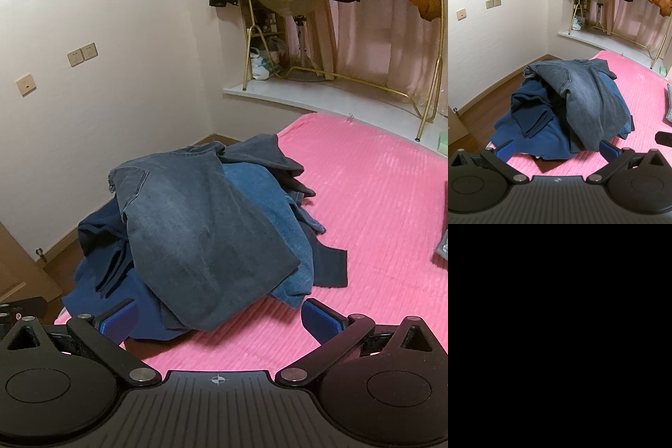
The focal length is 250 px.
distance camera the gold clothes rack seen at column 356, row 79
Measure in inches.
Close to 47.0 inches.

Please compute the straight-line distance between the spot at pixel column 323, row 145 and the gold clothes rack seen at column 356, row 79. Measure in inches.
roughly 36.8 inches

Find the distance between the spot at pixel column 96, row 147 and the camera. Measure in inches.
53.1 inches.

Depth reading at the spot at pixel column 95, row 75, in inches?
The camera is 44.9 inches from the spot at pixel column 95, row 75.

From the camera's point of view, is the spot at pixel column 98, row 90 or the spot at pixel column 323, row 145 farther away?
I'd go with the spot at pixel column 98, row 90.

